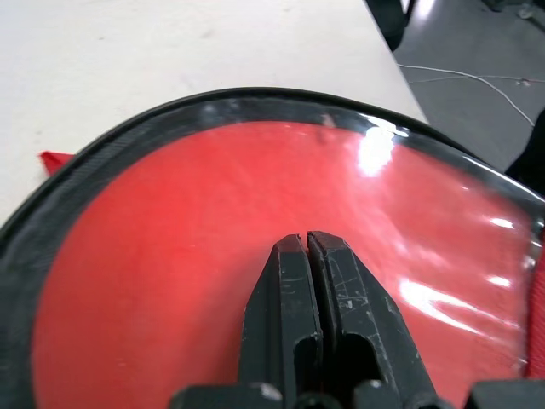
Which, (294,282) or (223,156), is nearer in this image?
(294,282)

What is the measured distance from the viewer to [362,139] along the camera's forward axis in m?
0.153

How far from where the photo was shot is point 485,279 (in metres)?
0.119

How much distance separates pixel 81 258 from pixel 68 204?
21 millimetres

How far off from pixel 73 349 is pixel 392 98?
18.4cm

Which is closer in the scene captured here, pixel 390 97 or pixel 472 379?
pixel 472 379

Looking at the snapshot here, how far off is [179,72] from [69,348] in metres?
0.148

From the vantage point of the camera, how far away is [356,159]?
145mm

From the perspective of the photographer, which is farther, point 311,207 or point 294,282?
point 311,207

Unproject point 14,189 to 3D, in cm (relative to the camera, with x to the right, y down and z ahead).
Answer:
(-10.0, -0.7, 12.7)

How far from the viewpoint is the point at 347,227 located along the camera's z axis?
0.123 m

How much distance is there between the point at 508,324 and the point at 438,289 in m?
0.024

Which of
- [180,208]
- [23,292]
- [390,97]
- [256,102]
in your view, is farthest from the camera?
[390,97]

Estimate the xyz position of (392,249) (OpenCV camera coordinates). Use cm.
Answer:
(4.3, 1.5, 12.1)

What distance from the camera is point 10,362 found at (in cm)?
8.3

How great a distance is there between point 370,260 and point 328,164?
45 mm

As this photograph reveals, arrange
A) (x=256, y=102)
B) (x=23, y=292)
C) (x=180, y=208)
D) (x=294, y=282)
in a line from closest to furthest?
(x=294, y=282)
(x=23, y=292)
(x=180, y=208)
(x=256, y=102)

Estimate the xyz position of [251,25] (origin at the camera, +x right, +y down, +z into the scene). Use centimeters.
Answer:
(-1.5, -12.1, 22.1)

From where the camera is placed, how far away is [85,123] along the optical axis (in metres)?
0.152

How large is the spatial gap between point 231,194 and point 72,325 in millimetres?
63

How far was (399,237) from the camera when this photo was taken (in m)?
0.125

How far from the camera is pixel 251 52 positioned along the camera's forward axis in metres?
0.202

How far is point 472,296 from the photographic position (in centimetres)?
11.5
